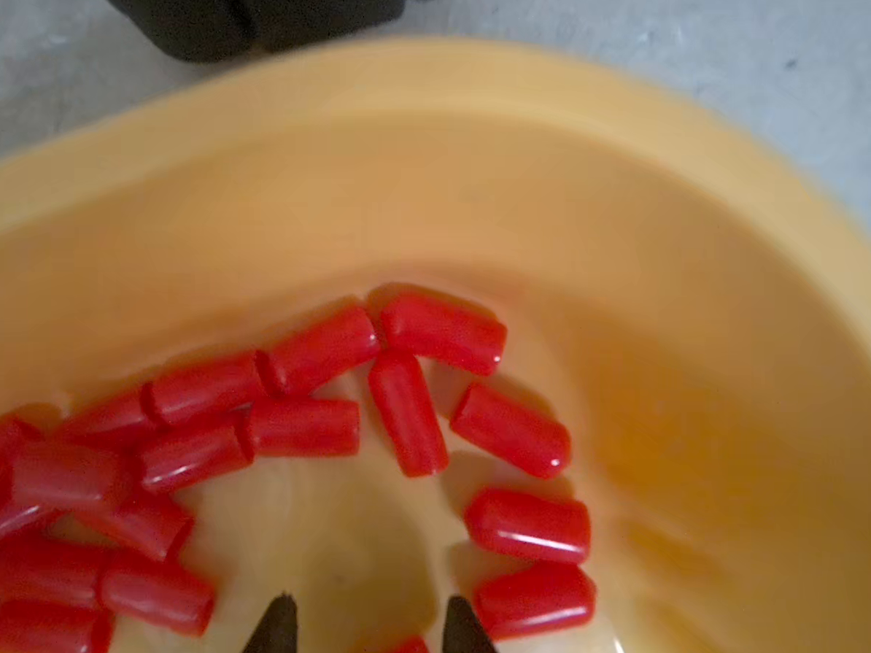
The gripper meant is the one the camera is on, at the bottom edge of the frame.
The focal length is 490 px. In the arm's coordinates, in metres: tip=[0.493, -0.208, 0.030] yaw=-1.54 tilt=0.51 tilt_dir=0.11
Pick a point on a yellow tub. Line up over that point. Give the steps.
Yellow tub: at (823, 640)
Where the gripper would land: (375, 606)
Error right in the picture: about 0.051 m
Error up in the picture: about 0.018 m, after correcting for the viewing angle (in raw pixels, the point is below the landing spot)
Picture right, in the arm's axes = (cos(yaw), sin(yaw)) = (cos(-1.54), sin(-1.54)) = (0.031, -1.000)
Picture up, in the arm's axes = (-sin(yaw), cos(yaw)) = (1.000, 0.031)
Move = error right * picture right + error up * picture up = 0.051 * (0.031, -1.000) + 0.018 * (1.000, 0.031) = (0.020, -0.050) m
Target = tip + move = (0.493, -0.208) + (0.020, -0.050) = (0.513, -0.258) m
Distance to move = sqrt(0.020^2 + (-0.050)^2) = 0.054 m
Lined up to begin with (within 0.02 m)? 0.054 >= 0.02, so no
